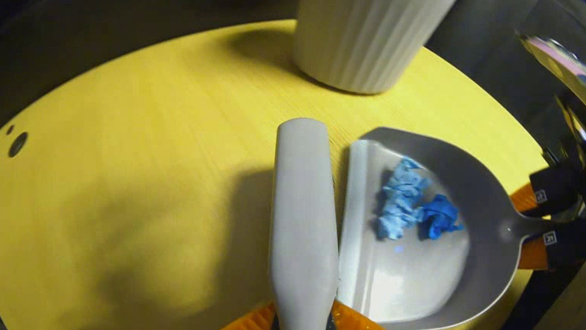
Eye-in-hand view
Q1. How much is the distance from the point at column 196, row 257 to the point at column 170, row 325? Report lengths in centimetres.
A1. about 6.8 cm

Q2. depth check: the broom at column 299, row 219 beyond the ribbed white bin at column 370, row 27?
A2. no

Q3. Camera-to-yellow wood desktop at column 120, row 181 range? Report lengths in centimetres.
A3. about 19.6 cm

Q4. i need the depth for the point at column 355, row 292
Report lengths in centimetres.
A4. about 15.6 cm

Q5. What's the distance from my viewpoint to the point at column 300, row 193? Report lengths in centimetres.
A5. about 12.5 cm

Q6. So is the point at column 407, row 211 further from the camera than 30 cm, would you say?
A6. no

